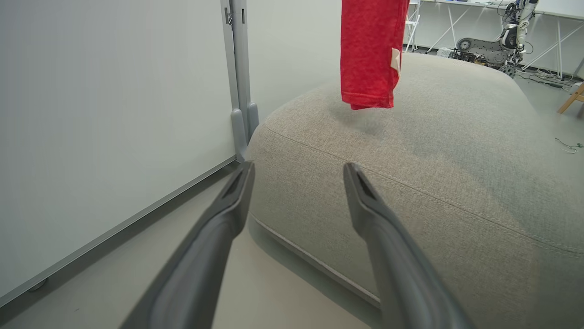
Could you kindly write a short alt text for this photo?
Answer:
A gripper's view of a large grey upholstered seat beside white panels, with a piece of red fabric hanging above it.
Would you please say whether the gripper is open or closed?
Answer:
The gripper is open, with a clear gap between its two fingers.
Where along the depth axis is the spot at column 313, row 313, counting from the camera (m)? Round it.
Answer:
0.44 metres
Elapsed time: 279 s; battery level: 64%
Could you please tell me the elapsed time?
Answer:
The elapsed time is 279 s.
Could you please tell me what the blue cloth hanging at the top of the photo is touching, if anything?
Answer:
The cloth hanging at the top is actually red rather than blue, and it appears to hang just above or against the grey upholstered surface.
